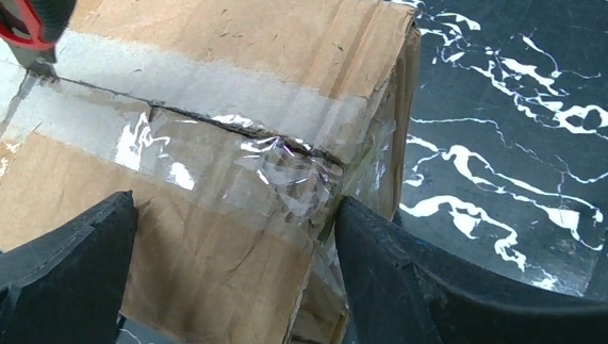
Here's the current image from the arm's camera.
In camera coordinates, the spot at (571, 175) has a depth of 34.4 centimeters.
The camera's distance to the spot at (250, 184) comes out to 13.9 centimeters.
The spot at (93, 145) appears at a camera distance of 15.3 centimeters.
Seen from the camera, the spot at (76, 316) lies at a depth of 9.3 centimeters.
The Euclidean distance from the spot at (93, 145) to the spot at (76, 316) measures 7.7 centimeters.
